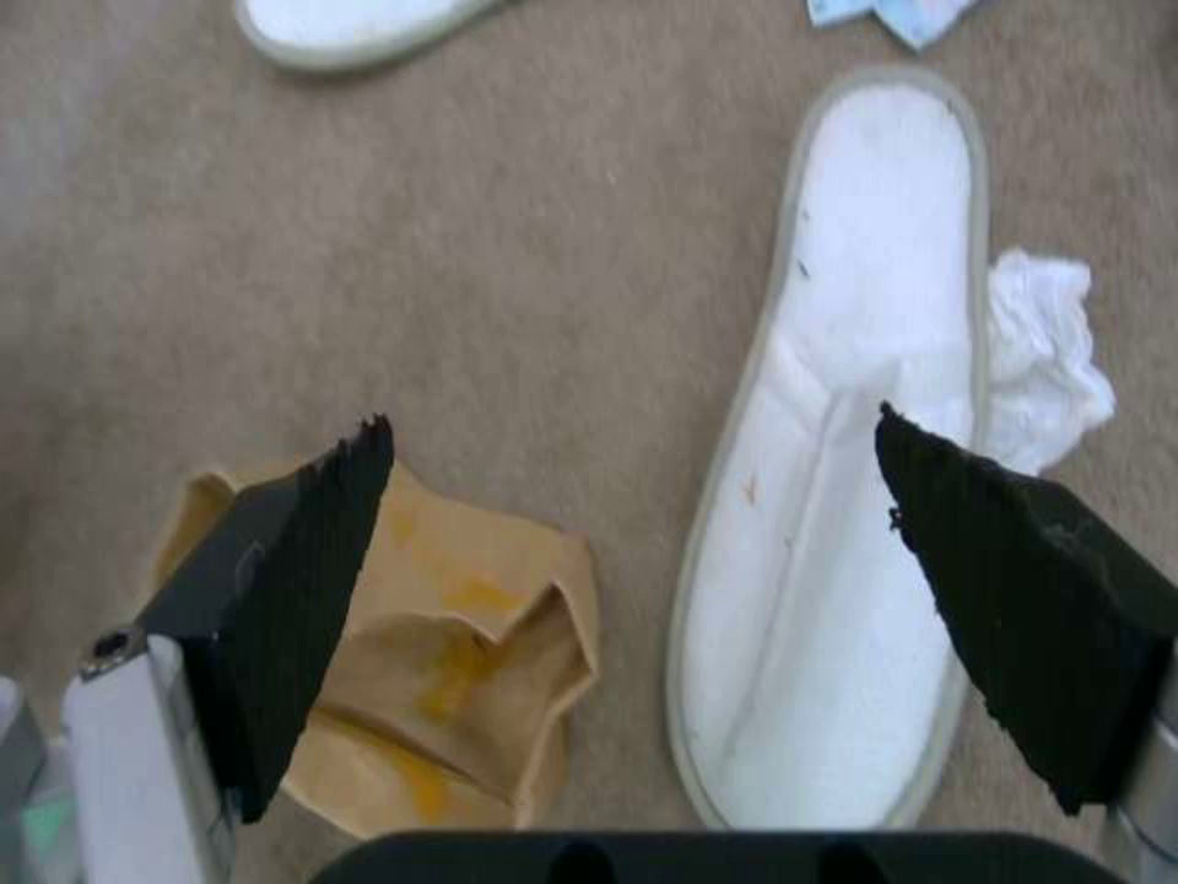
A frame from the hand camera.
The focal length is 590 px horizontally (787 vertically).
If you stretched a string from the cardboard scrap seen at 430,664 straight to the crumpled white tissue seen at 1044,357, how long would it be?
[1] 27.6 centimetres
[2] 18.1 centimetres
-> 1
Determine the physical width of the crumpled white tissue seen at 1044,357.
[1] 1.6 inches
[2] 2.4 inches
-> 1
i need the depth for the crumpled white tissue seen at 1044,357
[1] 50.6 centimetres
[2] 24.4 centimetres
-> 2
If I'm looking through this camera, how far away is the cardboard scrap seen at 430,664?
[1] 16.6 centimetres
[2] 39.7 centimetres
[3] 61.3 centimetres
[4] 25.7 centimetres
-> 4
